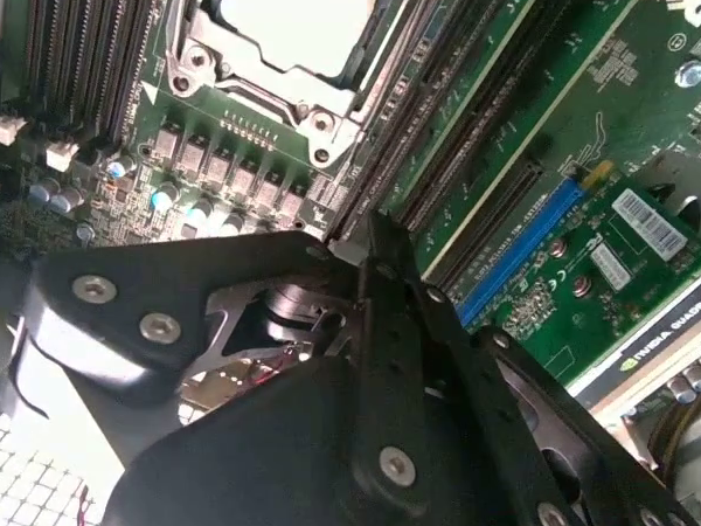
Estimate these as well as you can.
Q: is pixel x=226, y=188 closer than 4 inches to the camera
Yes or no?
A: no
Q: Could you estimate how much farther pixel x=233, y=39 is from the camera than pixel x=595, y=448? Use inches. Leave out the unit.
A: 2.1
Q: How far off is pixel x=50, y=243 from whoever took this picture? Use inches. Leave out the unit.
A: 8.2
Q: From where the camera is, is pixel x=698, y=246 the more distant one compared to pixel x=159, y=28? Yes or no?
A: no
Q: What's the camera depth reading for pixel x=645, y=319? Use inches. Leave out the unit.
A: 4.6
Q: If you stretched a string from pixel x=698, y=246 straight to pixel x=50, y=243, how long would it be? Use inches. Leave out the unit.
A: 9.5
